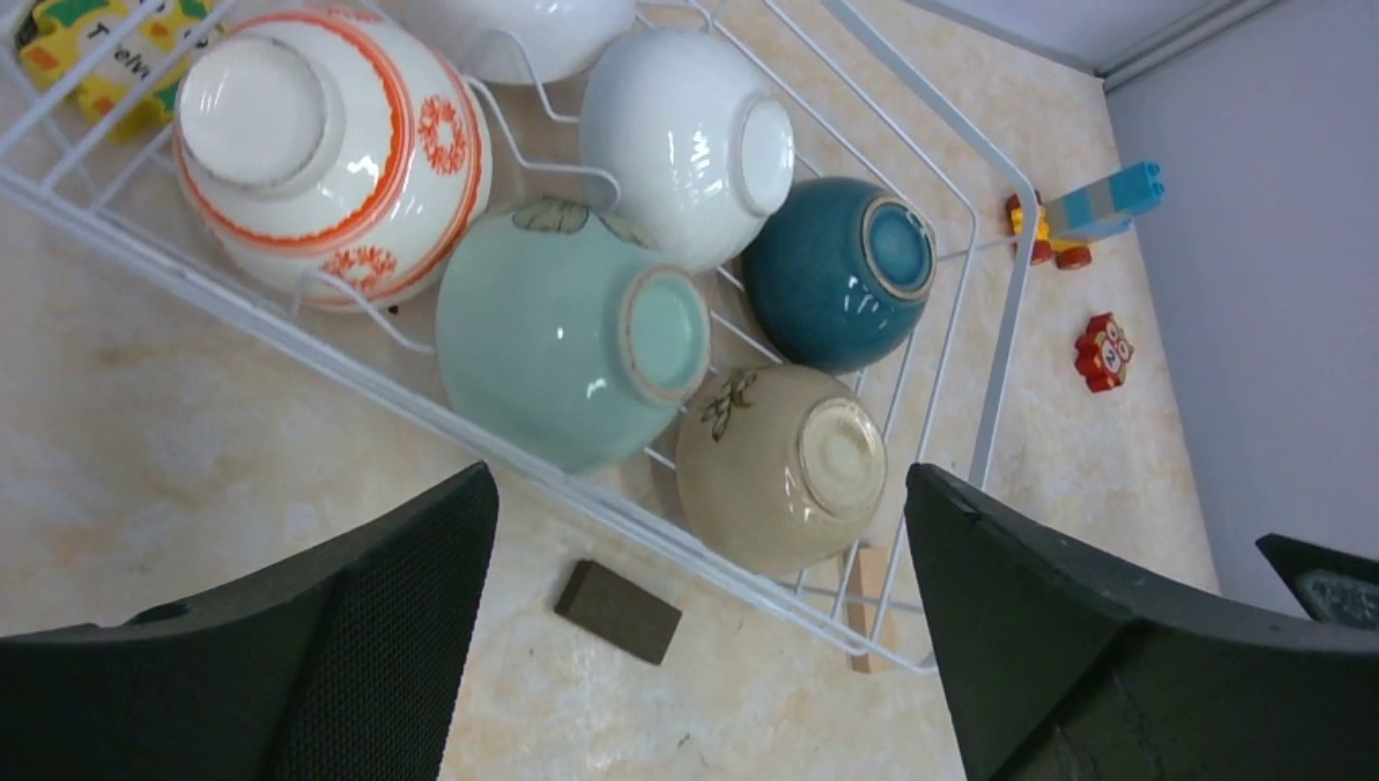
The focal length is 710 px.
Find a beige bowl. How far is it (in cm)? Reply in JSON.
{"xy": [778, 448], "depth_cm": 33.2}
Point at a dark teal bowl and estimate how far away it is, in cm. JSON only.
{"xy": [839, 253], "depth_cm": 37.8}
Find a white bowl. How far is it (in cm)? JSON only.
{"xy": [687, 134], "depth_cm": 30.1}
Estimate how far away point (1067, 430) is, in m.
0.614
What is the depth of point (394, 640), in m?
0.098
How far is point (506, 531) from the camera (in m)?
0.340
